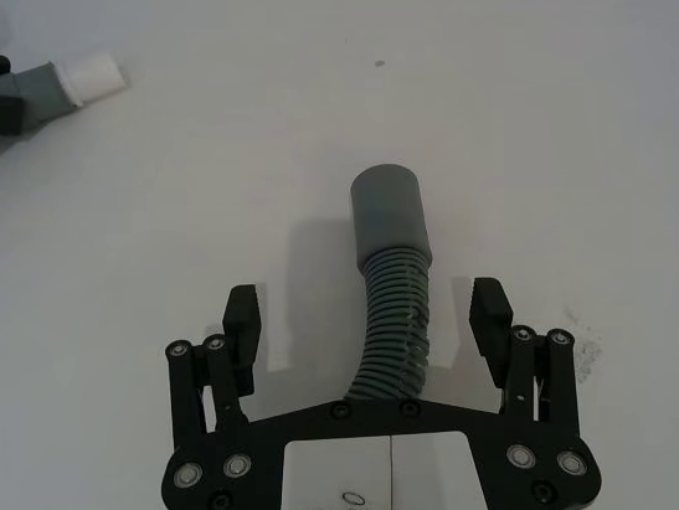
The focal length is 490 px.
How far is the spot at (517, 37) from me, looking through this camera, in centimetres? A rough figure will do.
Roughly 24 cm.

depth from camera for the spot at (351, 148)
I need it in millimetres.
Roughly 216 mm.

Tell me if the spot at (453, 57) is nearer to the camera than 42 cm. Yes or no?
Yes.

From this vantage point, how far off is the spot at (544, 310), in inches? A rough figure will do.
Roughly 7 in.

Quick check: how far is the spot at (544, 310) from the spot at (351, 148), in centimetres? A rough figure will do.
Roughly 10 cm.

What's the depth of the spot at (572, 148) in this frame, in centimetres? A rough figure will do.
Roughly 21 cm.

